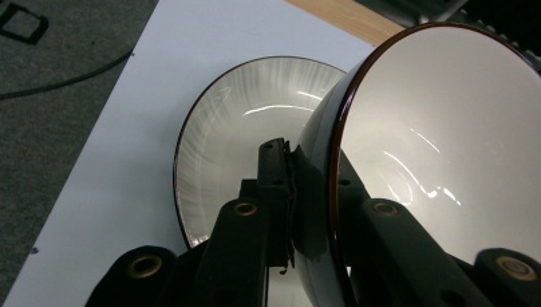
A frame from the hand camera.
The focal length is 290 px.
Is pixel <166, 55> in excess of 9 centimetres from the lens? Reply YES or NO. YES
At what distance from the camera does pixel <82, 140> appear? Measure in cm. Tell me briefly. The camera sees pixel <82, 140> at a depth of 72.4 centimetres.
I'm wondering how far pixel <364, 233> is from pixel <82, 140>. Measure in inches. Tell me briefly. The Euclidean distance from pixel <82, 140> to pixel <364, 233> measures 32.5 inches.
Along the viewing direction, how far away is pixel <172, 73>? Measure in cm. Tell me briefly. From the viewpoint of this photo, pixel <172, 73> is 19.1 centimetres away.
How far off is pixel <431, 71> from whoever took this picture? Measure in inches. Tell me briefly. In this image, the depth of pixel <431, 71> is roughly 5.2 inches.
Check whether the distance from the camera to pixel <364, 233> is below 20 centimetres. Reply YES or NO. YES
